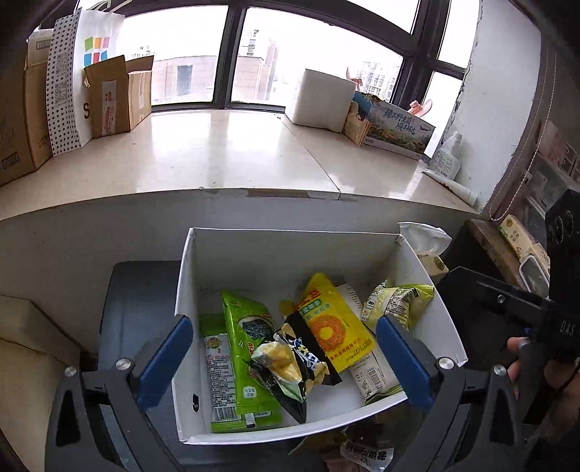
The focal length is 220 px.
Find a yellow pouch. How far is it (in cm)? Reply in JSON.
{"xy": [339, 332], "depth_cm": 26.2}
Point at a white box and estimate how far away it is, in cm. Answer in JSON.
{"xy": [268, 266], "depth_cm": 28.7}
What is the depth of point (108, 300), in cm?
25.7
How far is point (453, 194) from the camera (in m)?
0.528
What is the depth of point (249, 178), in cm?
30.4
